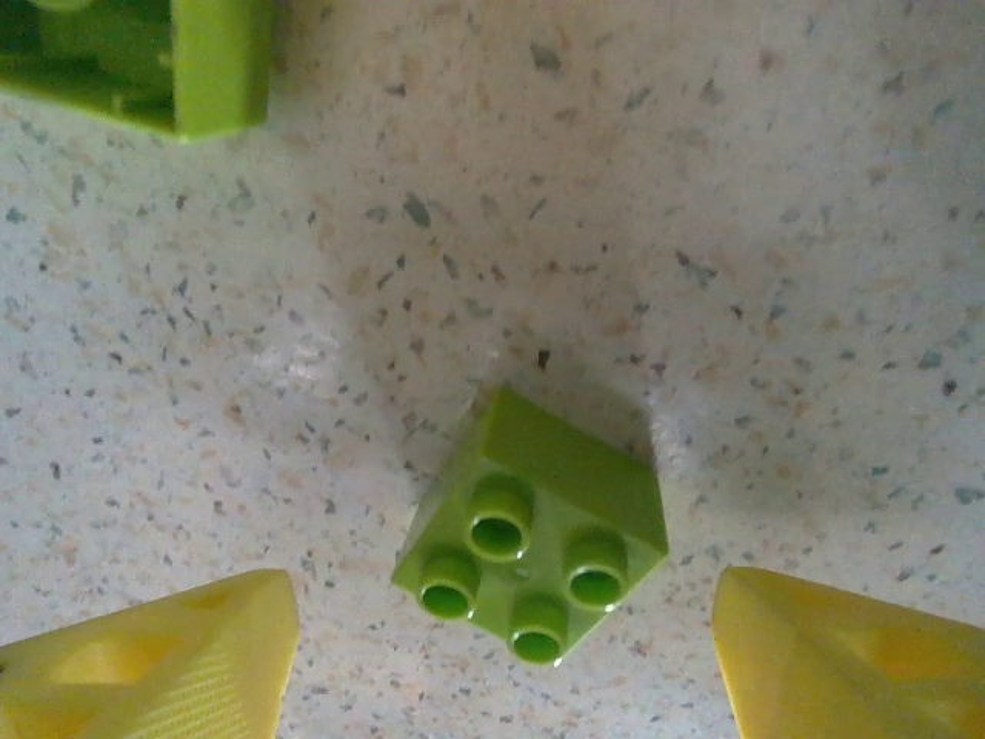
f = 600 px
Input: From where the fingers are now, what move reaches the lime green lego at (539, 530)? Give all three directions. Use a full sentence.
Output: Expressed in the hand's own frame, the displacement to the lime green lego at (539, 530) is 5mm right, 14mm up and 0mm back.
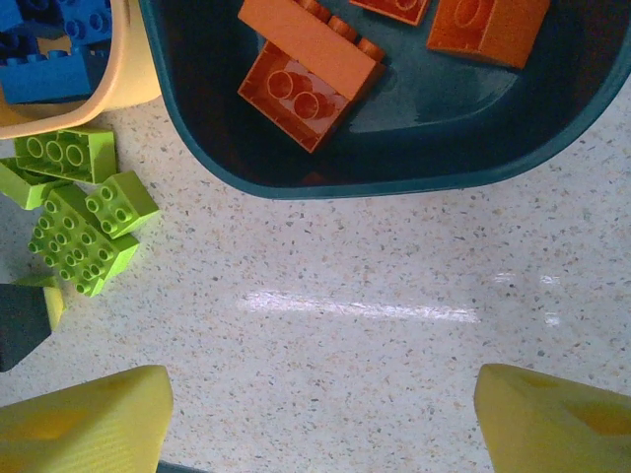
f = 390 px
Input: From where the fingers are now, what move reaches the dark teal shallow plastic tray at (448, 122)? Give all three directions. Use a full sentence.
Output: Expressed in the hand's own frame, the displacement to the dark teal shallow plastic tray at (448, 122) is 61mm right, 41mm up and 122mm forward.
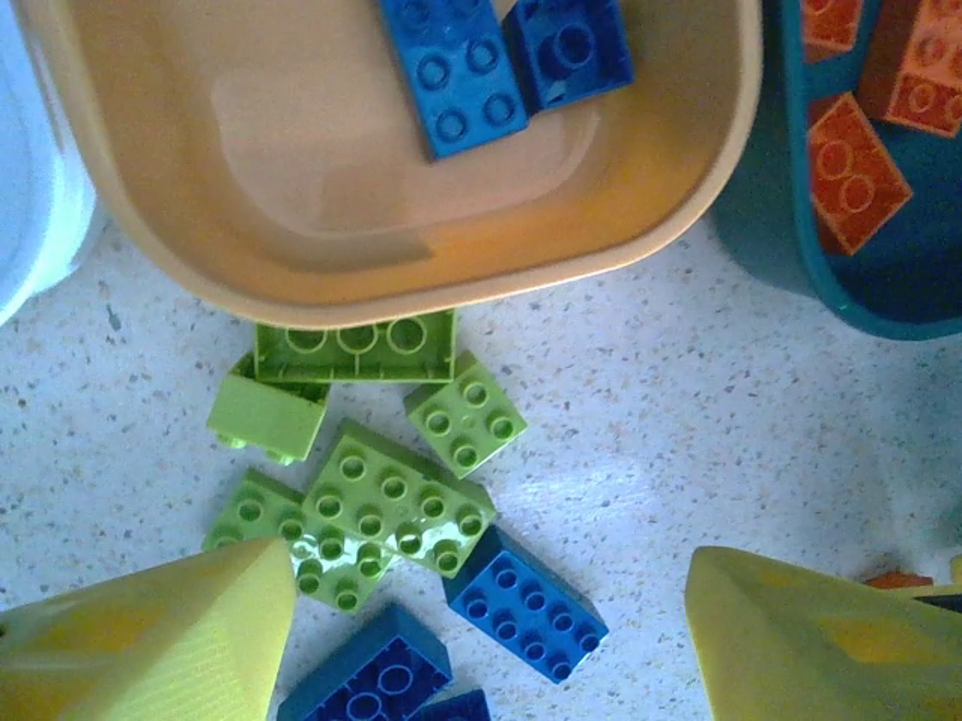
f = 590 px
Input: From where the fingers are now, what move reaches the blue lego at (448, 44)? Give all three directions. Use a full sentence.
Output: Expressed in the hand's own frame, the displacement to the blue lego at (448, 44) is 13mm left, 78mm up and 128mm forward.
